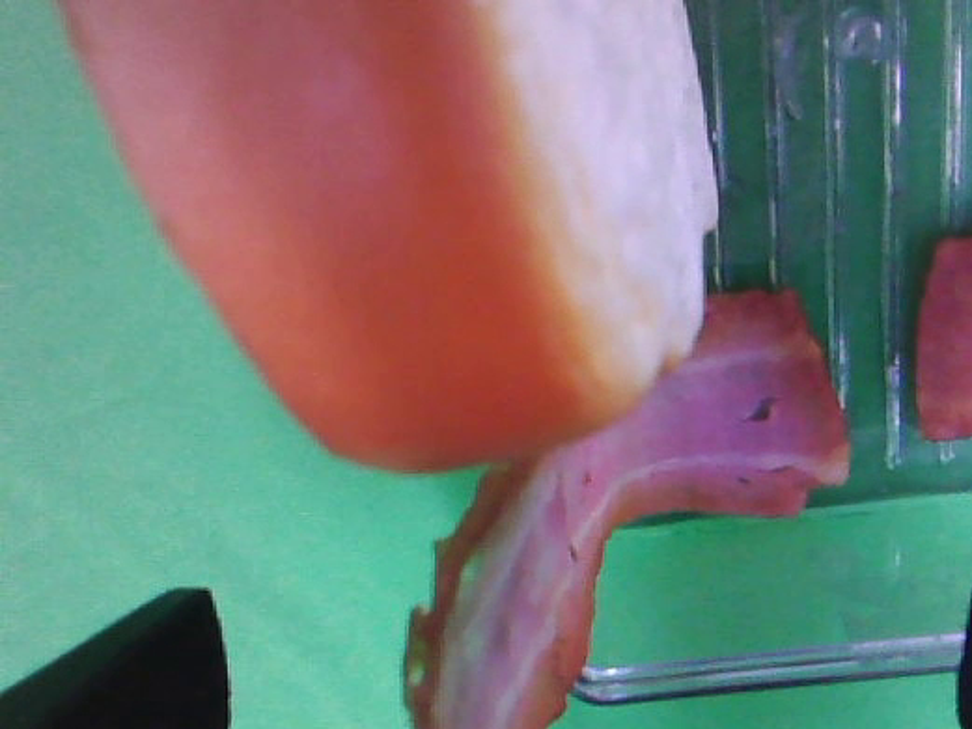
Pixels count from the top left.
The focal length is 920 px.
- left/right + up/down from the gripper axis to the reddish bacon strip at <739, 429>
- 3.1 cm right, 0.0 cm up
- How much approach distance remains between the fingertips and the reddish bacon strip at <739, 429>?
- approx. 7.4 cm
